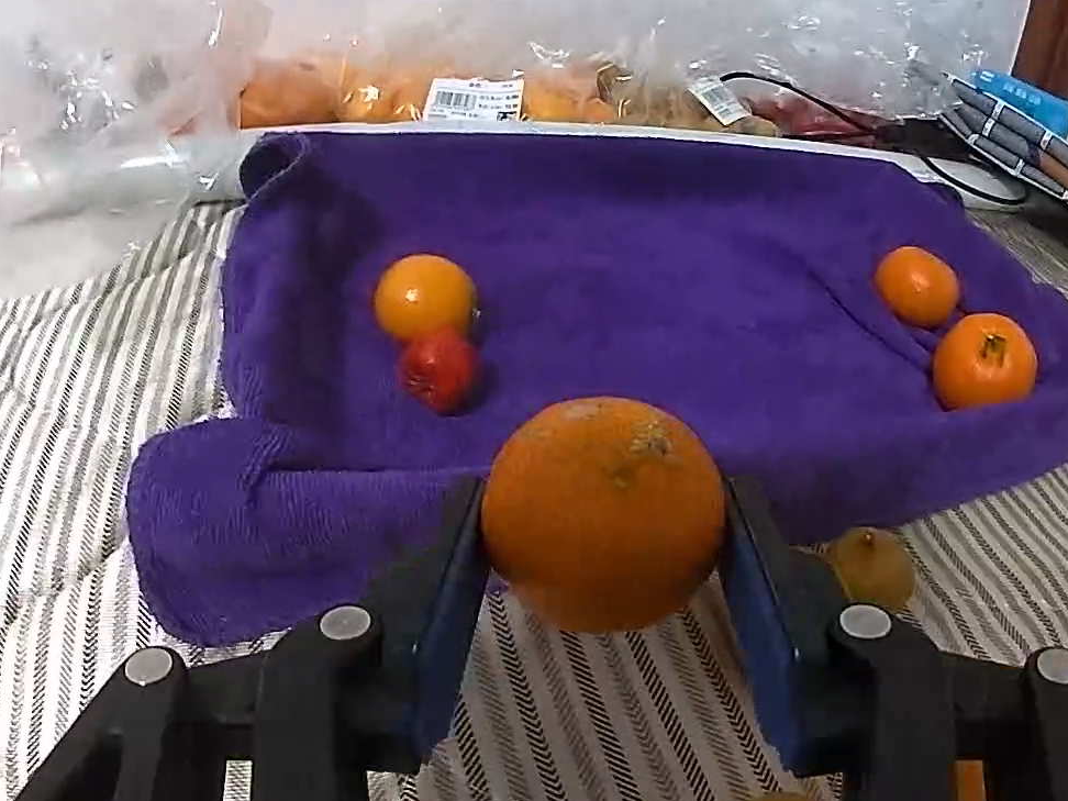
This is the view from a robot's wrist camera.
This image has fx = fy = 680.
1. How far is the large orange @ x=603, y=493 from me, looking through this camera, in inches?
3.8in
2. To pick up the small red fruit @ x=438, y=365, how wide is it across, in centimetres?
2.4cm
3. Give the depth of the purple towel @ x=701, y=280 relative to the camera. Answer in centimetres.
29.0cm
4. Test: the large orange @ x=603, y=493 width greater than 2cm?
yes
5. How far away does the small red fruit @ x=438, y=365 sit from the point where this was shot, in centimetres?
19.5cm
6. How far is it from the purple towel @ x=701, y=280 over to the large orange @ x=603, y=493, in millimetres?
203mm
